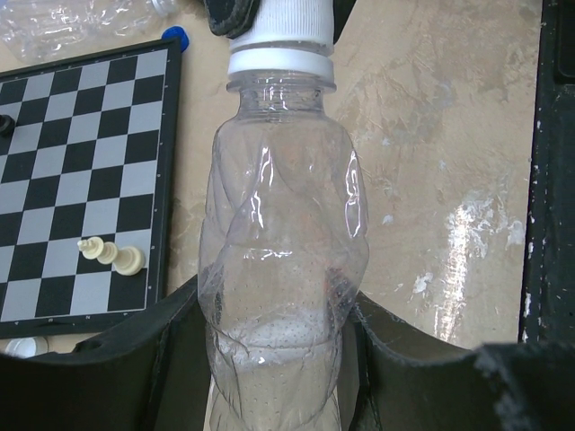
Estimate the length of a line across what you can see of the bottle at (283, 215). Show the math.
True size ≈ 4.7 cm
Opposite edges: (206, 215), (367, 215)
Apparent size = 367 - 206 = 161 px
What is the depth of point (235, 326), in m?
0.088
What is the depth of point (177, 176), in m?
0.352
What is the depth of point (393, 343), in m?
0.073
